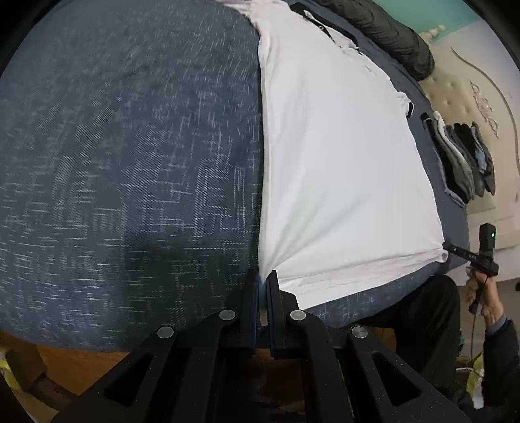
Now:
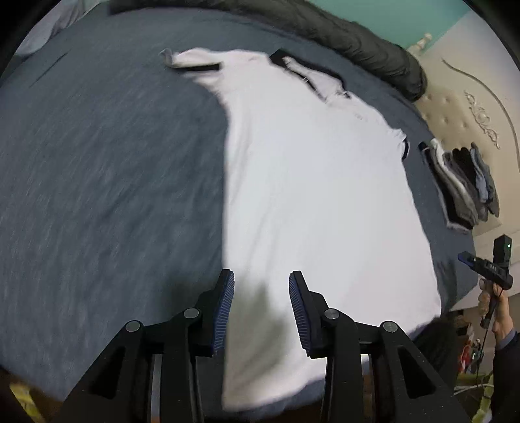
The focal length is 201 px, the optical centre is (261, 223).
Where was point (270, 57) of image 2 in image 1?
[290, 6]
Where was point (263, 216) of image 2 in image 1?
[287, 87]
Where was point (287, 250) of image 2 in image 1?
[308, 115]
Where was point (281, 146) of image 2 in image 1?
[300, 56]
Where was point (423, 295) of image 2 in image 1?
[426, 227]
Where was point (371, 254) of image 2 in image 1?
[380, 157]
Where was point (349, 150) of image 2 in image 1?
[357, 82]
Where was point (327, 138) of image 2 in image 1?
[339, 67]
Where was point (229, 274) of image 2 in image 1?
on the gripper
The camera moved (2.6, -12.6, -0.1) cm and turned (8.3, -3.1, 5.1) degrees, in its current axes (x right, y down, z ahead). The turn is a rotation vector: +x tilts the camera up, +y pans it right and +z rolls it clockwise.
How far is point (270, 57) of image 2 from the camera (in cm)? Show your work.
Match in image 1: (290, 6)
Lens distortion: too large to triangulate
Depth ≈ 35.1 cm
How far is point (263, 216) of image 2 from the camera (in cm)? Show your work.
Match in image 1: (287, 87)
Lens distortion: too large to triangulate
Depth ≈ 21.7 cm
